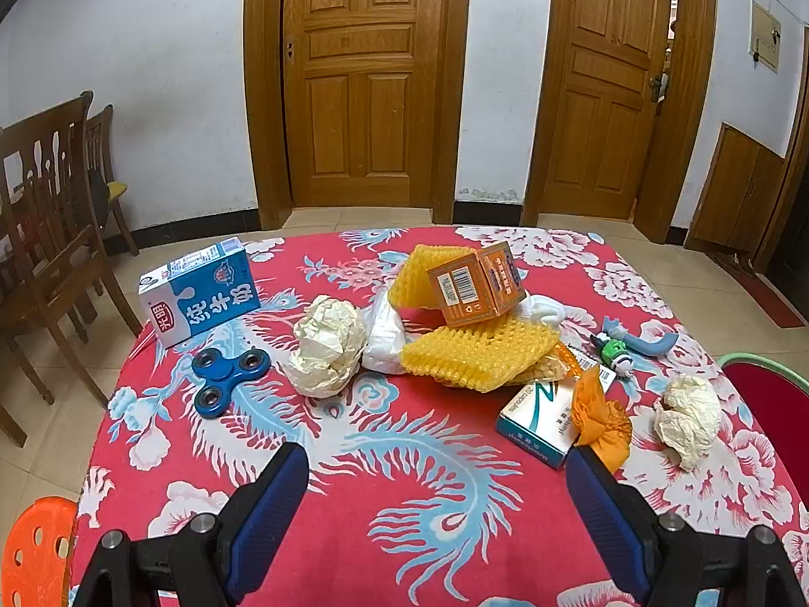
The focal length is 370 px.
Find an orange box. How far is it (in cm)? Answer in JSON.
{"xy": [477, 286], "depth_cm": 22.8}
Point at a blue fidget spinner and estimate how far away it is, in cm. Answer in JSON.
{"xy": [221, 371], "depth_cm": 24.2}
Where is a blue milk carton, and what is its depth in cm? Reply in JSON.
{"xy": [204, 288], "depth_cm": 27.0}
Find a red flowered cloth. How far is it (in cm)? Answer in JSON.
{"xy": [438, 578], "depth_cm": 16.2}
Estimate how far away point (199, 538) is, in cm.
6.1
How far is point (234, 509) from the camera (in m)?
0.07
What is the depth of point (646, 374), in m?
0.28
